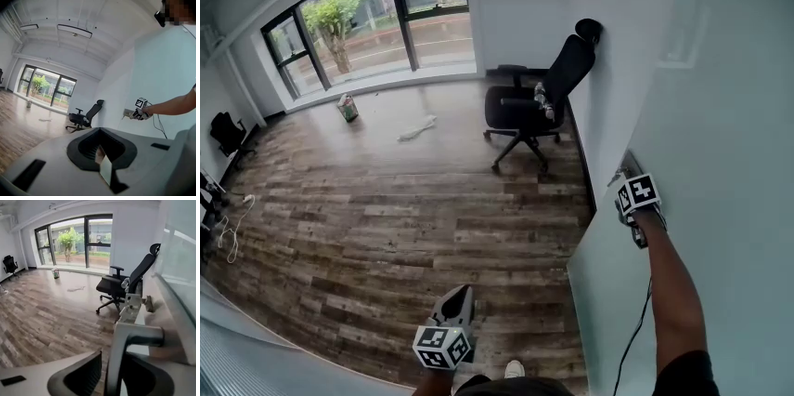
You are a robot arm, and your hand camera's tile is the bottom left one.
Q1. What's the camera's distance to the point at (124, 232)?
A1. 1.99 meters, roughly.

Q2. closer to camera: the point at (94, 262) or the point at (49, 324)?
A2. The point at (49, 324) is closest.

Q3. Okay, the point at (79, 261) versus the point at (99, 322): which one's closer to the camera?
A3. The point at (99, 322), I think.

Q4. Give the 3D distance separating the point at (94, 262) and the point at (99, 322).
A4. 2.46 meters or so.

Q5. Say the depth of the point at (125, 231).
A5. 1.96 meters or so.

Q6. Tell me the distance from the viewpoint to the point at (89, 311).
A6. Approximately 1.63 meters.

